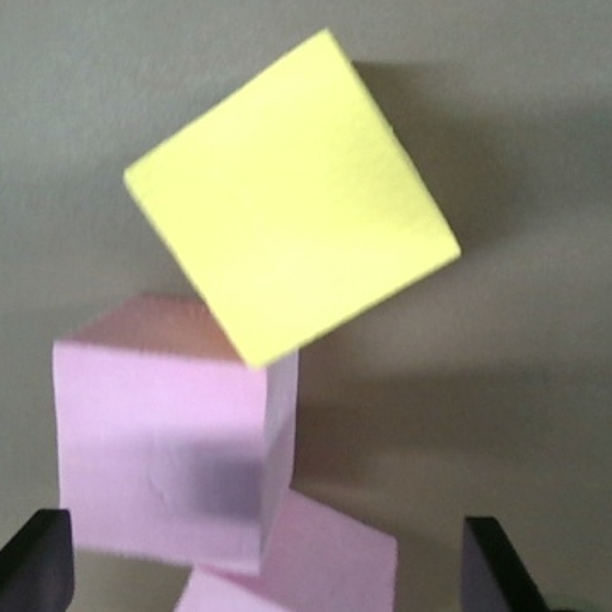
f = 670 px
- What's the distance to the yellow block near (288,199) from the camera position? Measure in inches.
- Depth: 6 inches.
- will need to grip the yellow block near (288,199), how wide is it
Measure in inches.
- It measures about 2 inches.
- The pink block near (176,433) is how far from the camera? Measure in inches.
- Looks like 7 inches.
